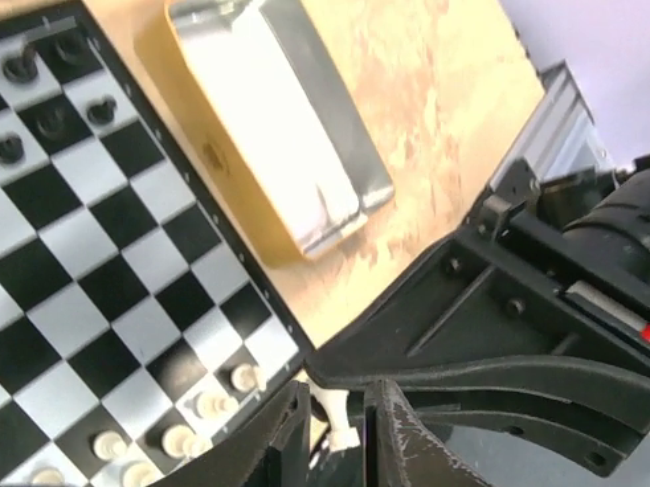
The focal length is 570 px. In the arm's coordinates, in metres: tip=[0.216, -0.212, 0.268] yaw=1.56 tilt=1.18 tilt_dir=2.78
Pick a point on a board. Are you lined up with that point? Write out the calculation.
Board: at (45, 305)
Where the gripper would land if lowered vertically: (95, 407)
Gap right in the image ≈ -0.033 m
Gap up in the image ≈ 0.055 m
Image right, in the arm's axes = (cos(yaw), sin(yaw)) = (cos(1.56), sin(1.56)) = (0.011, 1.000)
Image up, in the arm's axes = (-sin(yaw), cos(yaw)) = (-1.000, 0.011)
Move = gap right · image right + gap up · image up = -0.033 · (0.011, 1.000) + 0.055 · (-1.000, 0.011) = (-0.055, -0.032) m
New position = tip + move = (0.216, -0.212) + (-0.055, -0.032) = (0.161, -0.244) m
Length of the move = √((-0.055)² + (-0.032)²) = 0.064 m
Lined up (within 0.02 m)? 0.064 ≥ 0.02, so no
